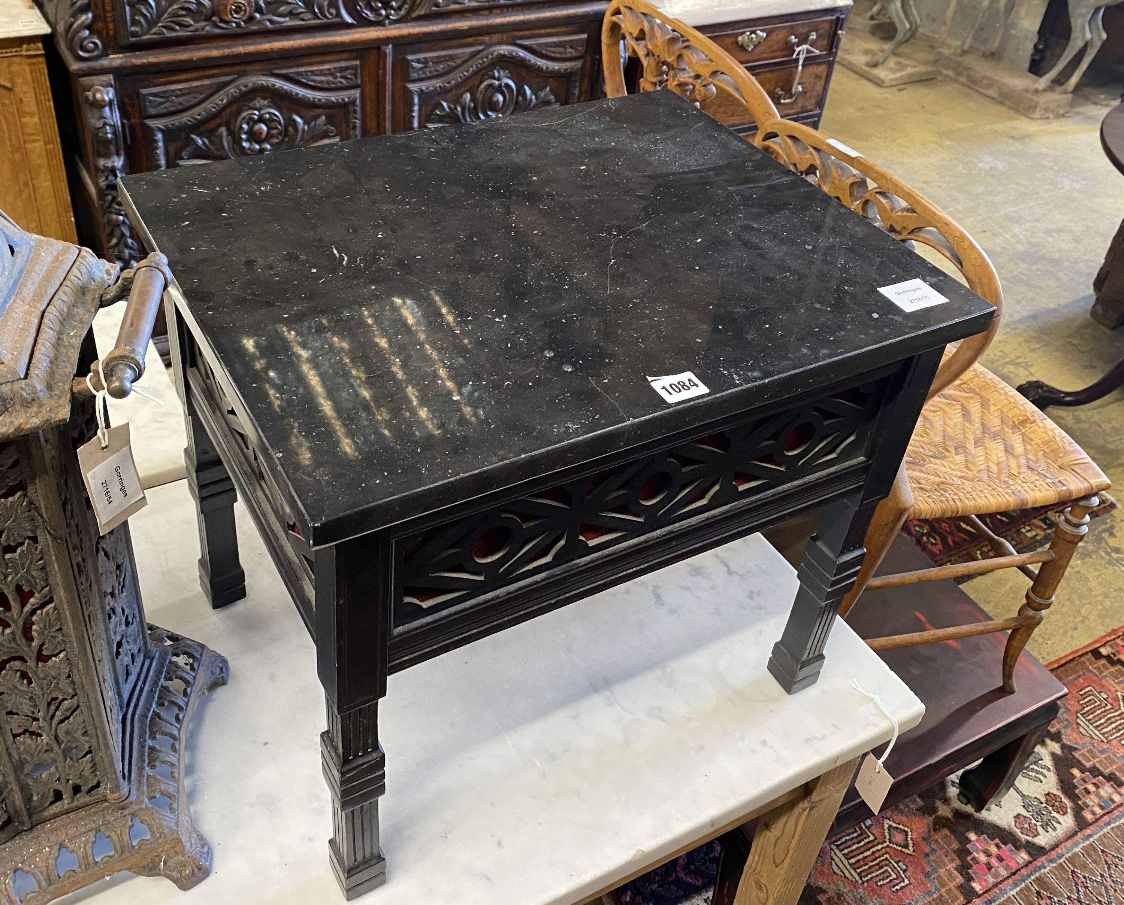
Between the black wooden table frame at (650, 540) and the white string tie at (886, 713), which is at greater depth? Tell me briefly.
I'd go with the white string tie.
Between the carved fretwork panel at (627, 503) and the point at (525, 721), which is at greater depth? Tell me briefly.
I'd go with the point at (525, 721).
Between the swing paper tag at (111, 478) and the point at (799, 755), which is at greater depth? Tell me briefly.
I'd go with the point at (799, 755).
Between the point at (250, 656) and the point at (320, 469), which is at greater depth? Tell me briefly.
I'd go with the point at (250, 656).
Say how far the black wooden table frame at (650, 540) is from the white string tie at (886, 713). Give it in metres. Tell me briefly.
It comes to 0.33 m.
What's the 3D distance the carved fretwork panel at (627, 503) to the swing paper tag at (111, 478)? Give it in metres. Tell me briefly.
Close to 0.34 m.
